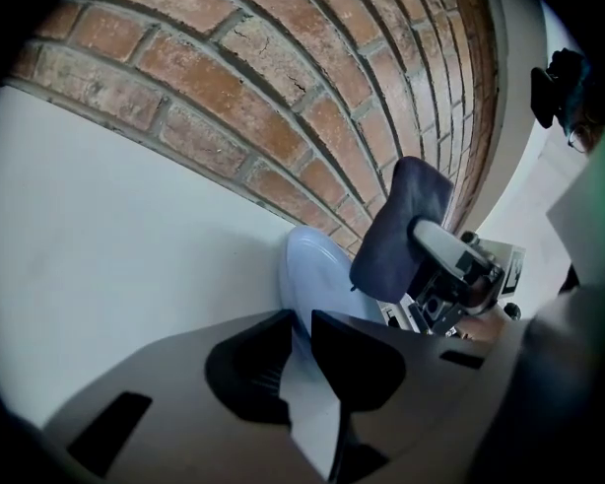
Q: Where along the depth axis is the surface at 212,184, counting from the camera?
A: 17.1 centimetres
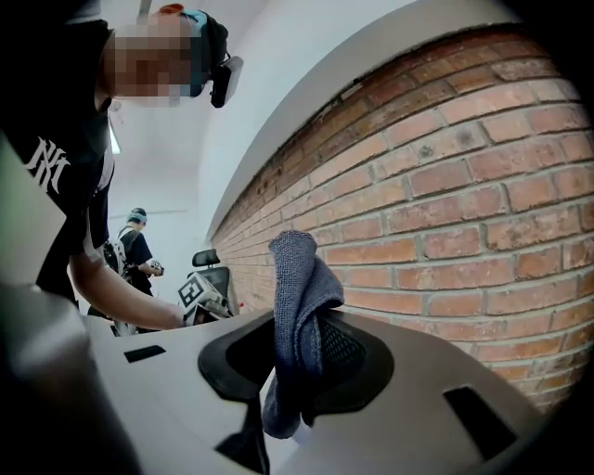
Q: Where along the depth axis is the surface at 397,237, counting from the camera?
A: 30.1 centimetres
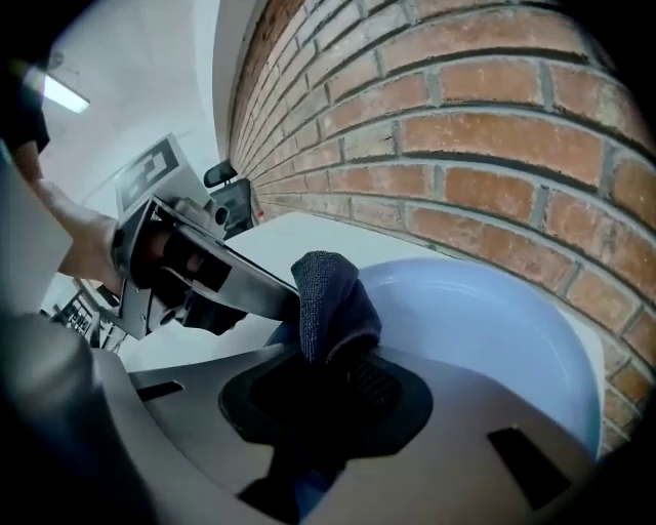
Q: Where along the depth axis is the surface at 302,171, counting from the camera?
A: 41.2 centimetres
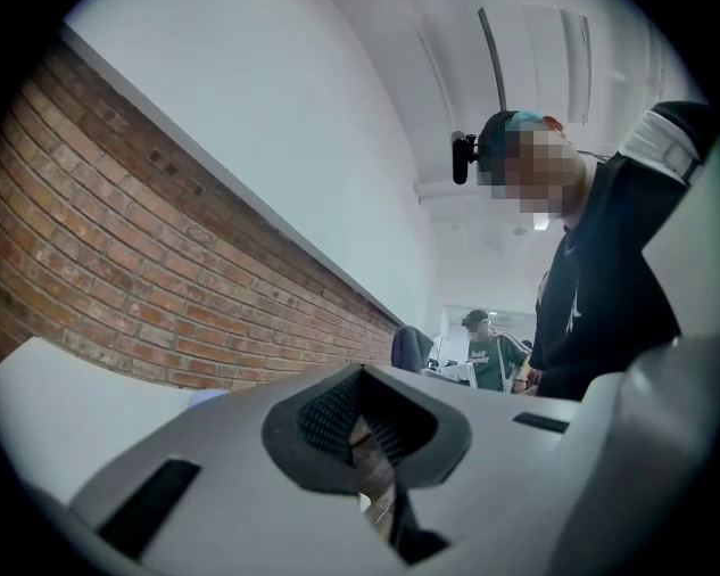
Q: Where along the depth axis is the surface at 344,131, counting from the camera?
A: 68.9 centimetres
